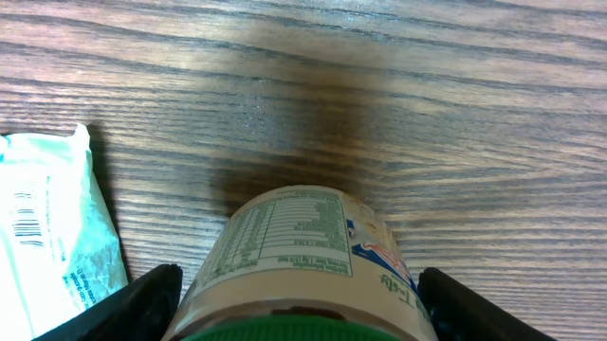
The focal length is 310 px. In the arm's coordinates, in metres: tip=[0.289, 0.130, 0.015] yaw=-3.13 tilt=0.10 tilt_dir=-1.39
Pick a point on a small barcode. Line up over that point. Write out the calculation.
Small barcode: pixel (26, 223)
Where the gripper would land: (301, 240)
Error right in the image ≈ -0.090 m
Error up in the image ≈ 0.014 m
Image right, in the arm's axes = (cos(yaw), sin(yaw)) = (cos(-3.13), sin(-3.13)) = (-1.000, -0.012)
Image up, in the arm's axes = (-sin(yaw), cos(yaw)) = (0.012, -1.000)
Move = error right × image right + error up × image up = -0.090 × (-1.000, -0.012) + 0.014 × (0.012, -1.000) = (0.090, -0.013) m
Goal = tip + move = (0.289, 0.130) + (0.090, -0.013) = (0.379, 0.117) m
Length of the move = √(0.090² + (-0.013)²) = 0.091 m
Lined up before the move (within 0.02 m)? 0.091 ≥ 0.02, so no
